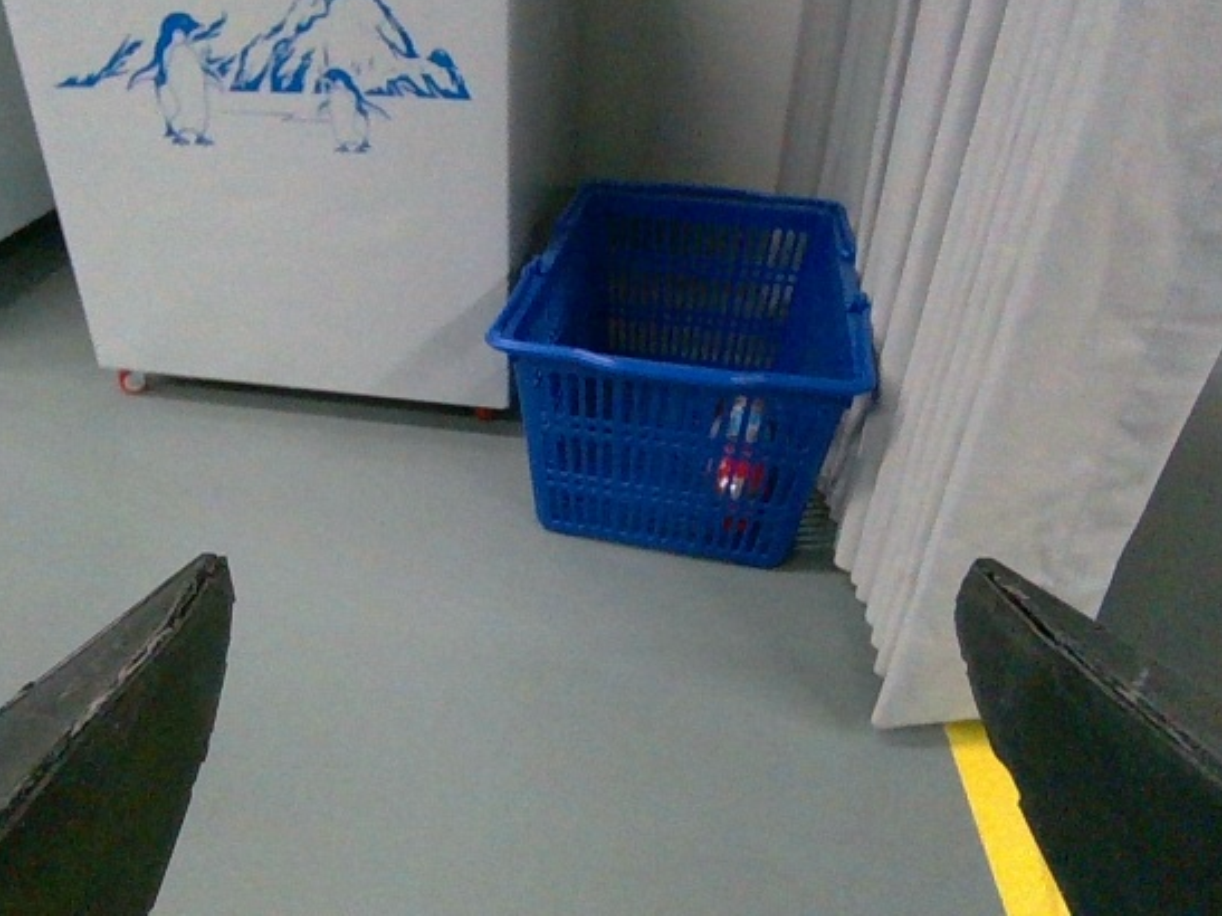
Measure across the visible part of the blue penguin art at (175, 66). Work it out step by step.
Physical size ≈ 12.0 cm
Edges: (166, 138), (183, 14)
Size in the image = √((183 - 166)² + (138 - 14)²) = 125 px
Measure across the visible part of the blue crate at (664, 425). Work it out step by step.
Physical size ≈ 30.4 cm
Edges: (500, 349), (866, 392)
Size in the image = √((866 - 500)² + (392 - 349)²) = 369 px
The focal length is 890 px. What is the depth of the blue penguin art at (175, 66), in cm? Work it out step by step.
Depth = focal length × physical size / size in the image = 890 × 12.0 / 125 = 85.4 cm
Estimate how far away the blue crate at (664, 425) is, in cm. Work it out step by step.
Depth = focal length × physical size / size in the image = 890 × 30.4 / 369 = 73.3 cm
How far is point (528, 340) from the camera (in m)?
0.83
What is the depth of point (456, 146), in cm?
83.7
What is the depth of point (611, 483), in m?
0.85
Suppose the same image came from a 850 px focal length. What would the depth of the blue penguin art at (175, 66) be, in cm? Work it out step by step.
Depth = focal length × physical size / size in the image = 850 × 12.0 / 125 = 81.6 cm
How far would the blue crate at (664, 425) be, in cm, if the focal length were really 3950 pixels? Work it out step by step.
Depth = focal length × physical size / size in the image = 3950 × 30.4 / 369 = 325.4 cm
